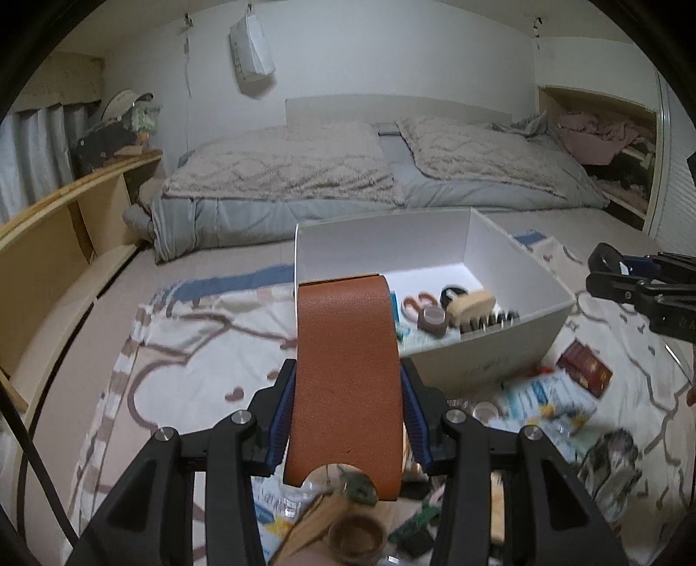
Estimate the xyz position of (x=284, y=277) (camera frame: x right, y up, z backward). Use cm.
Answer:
(-11.0, 3.8, -47.6)

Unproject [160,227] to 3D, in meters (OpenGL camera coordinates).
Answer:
(-0.486, 0.186, -0.562)

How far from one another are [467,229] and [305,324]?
1.399 feet

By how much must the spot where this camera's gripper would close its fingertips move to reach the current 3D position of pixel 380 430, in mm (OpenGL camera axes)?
(13, -14, 42)

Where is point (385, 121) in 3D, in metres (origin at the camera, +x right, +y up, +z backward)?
(0.171, 0.746, -0.943)

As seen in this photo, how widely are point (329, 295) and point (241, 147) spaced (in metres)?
0.807

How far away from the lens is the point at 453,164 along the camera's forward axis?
750mm

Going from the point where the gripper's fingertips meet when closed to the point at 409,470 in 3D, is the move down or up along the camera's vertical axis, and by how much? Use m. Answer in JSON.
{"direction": "down", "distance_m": 0.101}

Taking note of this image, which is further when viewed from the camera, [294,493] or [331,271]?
[331,271]

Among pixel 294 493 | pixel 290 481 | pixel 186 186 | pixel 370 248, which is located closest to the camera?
pixel 290 481

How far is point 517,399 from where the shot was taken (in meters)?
0.245

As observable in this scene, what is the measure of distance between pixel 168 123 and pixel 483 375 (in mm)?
1310

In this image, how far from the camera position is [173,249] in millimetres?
593

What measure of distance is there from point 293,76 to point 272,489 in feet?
3.972

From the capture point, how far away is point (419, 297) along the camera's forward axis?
0.407m

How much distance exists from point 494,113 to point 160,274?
5.115 ft

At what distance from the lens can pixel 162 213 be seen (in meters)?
0.563

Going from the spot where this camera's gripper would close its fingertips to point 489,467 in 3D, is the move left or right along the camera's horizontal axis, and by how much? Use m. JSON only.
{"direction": "right", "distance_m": 0.036}

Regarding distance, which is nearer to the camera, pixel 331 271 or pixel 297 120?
pixel 331 271

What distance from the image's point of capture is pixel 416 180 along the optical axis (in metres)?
0.745

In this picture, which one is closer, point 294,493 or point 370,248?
point 294,493

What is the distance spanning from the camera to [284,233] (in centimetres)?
66.9

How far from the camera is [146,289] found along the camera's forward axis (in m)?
0.503

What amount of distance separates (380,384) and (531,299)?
320mm

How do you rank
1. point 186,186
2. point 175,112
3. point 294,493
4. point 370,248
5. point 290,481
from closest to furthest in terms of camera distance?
point 290,481 < point 294,493 < point 370,248 < point 186,186 < point 175,112

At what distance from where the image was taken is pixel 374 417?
91 millimetres

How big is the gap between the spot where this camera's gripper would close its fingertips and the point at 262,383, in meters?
0.221
